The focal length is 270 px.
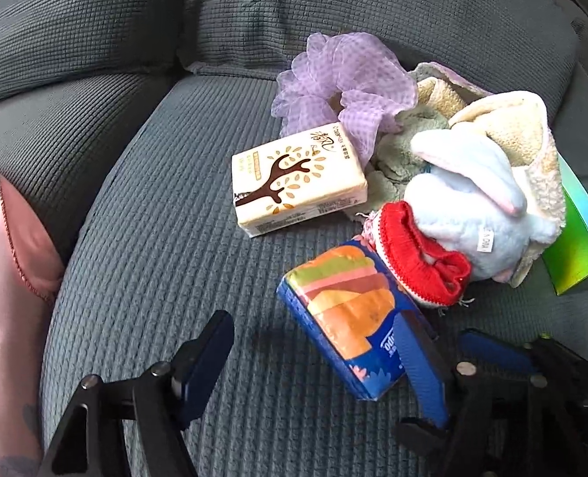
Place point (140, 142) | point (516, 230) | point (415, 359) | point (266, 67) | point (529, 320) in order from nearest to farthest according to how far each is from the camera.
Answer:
1. point (415, 359)
2. point (516, 230)
3. point (529, 320)
4. point (140, 142)
5. point (266, 67)

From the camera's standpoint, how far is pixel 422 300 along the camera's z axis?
123 millimetres

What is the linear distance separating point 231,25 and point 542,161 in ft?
1.092

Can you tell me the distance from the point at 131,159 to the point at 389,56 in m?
0.202

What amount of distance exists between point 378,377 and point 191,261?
0.110m

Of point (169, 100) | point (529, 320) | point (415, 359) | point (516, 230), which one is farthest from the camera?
point (169, 100)

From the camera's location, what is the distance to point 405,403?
0.348 feet

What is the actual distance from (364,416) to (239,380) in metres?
0.060

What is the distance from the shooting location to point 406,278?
0.401 feet

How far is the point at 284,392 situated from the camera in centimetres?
10.6

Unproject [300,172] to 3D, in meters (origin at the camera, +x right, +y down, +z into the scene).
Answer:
(0.003, -0.036, 0.143)

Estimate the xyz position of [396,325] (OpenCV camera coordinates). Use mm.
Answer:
(43, 37, 104)

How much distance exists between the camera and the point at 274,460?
0.086 metres

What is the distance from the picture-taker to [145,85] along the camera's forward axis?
10.06 inches

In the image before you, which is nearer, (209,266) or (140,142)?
(209,266)

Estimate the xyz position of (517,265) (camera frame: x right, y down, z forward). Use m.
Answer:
(0.144, 0.017, 0.131)

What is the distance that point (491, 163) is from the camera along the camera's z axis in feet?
0.330

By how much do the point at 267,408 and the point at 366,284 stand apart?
0.073 m

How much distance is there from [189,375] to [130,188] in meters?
0.149

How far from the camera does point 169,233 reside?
14.7 cm

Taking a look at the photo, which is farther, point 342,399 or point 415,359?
point 342,399

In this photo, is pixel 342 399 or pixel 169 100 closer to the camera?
pixel 342 399

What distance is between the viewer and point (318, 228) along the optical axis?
6.40 inches
